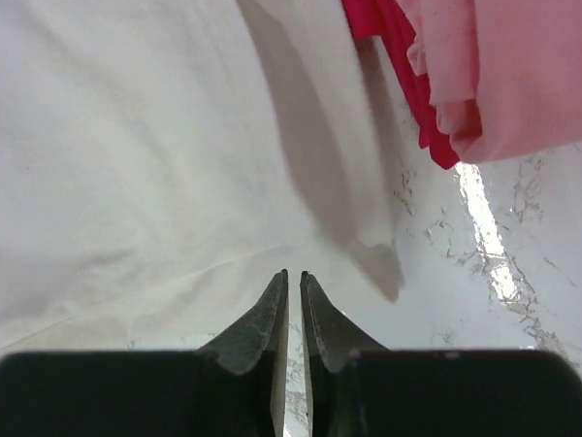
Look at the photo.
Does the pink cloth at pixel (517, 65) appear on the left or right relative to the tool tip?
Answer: right
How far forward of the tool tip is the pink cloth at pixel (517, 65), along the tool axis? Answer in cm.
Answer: 0.6
